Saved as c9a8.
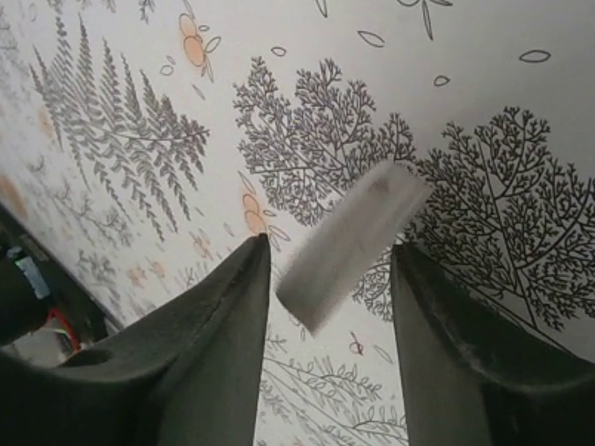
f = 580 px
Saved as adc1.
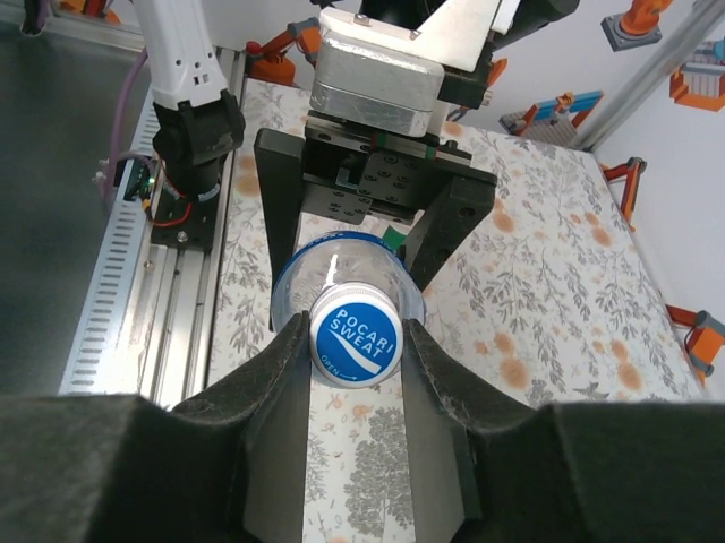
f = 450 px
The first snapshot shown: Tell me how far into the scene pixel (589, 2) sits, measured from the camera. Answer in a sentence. In camera coordinates, pixel (589, 2) has a depth of 8.7 cm.
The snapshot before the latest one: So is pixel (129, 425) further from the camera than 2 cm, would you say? yep
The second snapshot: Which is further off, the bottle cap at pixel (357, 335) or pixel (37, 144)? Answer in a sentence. As for the bottle cap at pixel (357, 335) and pixel (37, 144), the farther away is pixel (37, 144).
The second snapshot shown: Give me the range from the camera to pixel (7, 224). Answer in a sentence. From the look of it, pixel (7, 224) is 48.8 cm from the camera.
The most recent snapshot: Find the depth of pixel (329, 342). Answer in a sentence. Pixel (329, 342) has a depth from the camera of 11.7 cm.
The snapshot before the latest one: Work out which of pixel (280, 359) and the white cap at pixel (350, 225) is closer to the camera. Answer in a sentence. Comparing how far pixel (280, 359) and the white cap at pixel (350, 225) are from the camera, the nearer is the white cap at pixel (350, 225).
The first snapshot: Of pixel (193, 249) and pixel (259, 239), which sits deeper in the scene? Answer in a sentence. Given pixel (193, 249) and pixel (259, 239), the farther one from the lens is pixel (193, 249).
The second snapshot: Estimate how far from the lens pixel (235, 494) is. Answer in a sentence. Pixel (235, 494) sits 4.5 cm from the camera.
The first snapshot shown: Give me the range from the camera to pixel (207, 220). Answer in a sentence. The camera is separated from pixel (207, 220) by 22.6 cm.
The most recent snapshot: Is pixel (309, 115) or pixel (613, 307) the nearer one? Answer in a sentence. From the camera's viewpoint, the closer of pixel (309, 115) and pixel (613, 307) is pixel (309, 115).
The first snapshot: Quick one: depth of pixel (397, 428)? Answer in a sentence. Pixel (397, 428) is at a depth of 19.3 cm.
